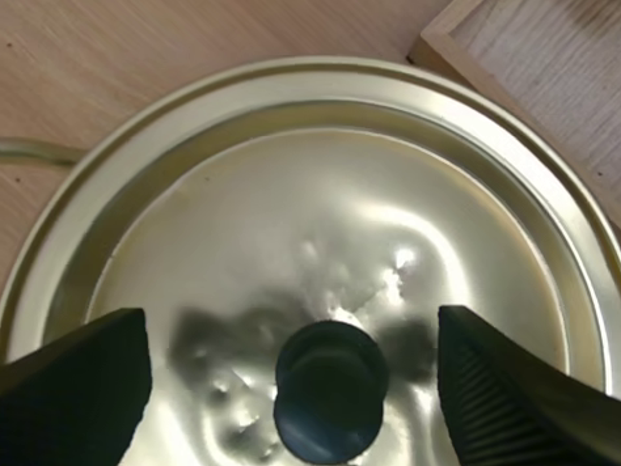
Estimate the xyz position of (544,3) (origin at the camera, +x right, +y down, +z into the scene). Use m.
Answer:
(0.096, -0.095, 0.197)

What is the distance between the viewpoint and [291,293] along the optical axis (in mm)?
135

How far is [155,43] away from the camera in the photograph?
21.1cm

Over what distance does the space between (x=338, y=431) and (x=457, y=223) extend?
0.208 feet

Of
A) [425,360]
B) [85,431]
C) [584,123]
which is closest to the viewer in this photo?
[85,431]

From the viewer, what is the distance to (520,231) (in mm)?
138

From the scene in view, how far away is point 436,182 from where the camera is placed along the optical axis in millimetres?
139

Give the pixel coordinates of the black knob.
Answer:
[330,390]

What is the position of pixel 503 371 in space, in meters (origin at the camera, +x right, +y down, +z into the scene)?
(0.030, 0.022, 0.079)

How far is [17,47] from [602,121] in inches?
9.53

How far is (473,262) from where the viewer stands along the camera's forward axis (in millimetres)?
136

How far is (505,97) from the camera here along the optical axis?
0.608 feet

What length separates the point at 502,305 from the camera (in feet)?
0.446

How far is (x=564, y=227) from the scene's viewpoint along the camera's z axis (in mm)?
135

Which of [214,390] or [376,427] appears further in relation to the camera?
[214,390]

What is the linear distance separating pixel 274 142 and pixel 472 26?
4.39 inches

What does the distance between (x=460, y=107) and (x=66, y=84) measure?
6.42 inches

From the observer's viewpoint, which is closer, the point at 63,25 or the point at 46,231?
the point at 46,231
